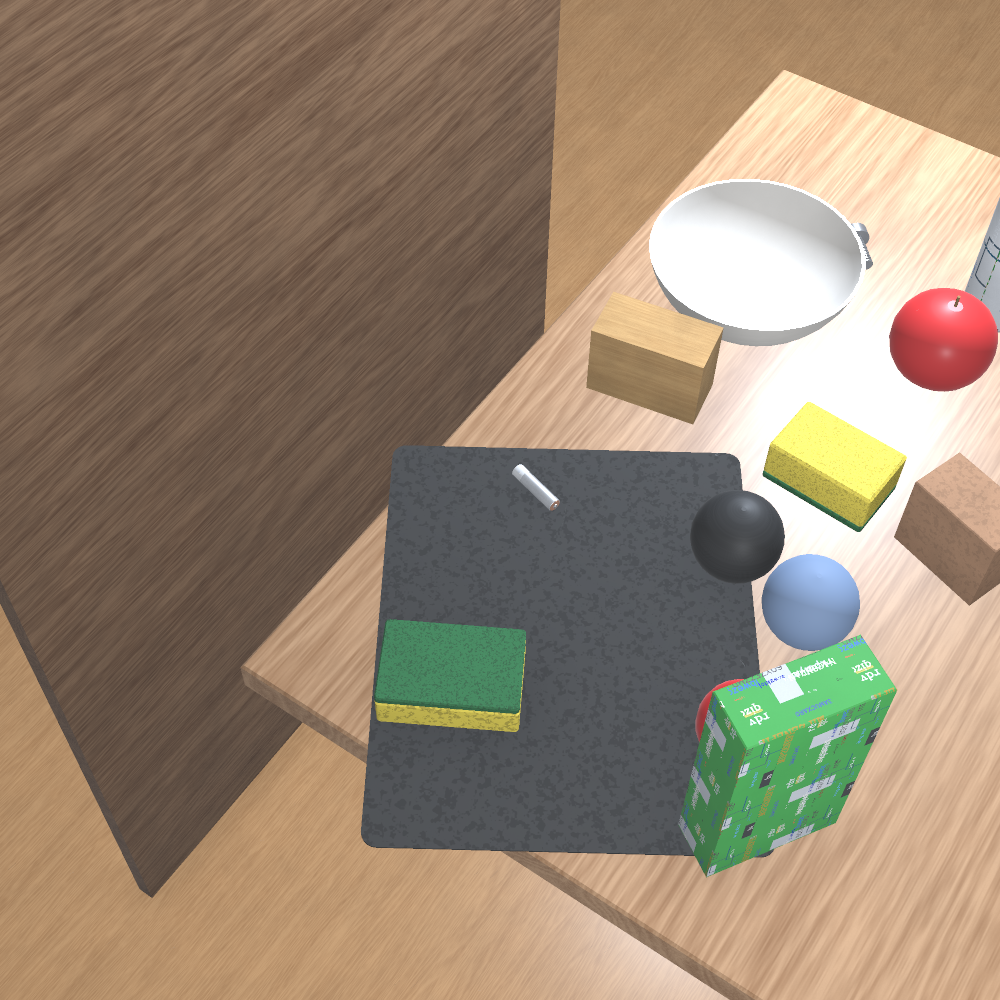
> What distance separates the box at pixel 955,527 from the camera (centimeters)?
~102.5 cm
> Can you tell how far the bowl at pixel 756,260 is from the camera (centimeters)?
~125.4 cm
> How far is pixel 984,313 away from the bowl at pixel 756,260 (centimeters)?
~20.6 cm
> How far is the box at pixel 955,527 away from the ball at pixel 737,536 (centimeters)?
~15.4 cm
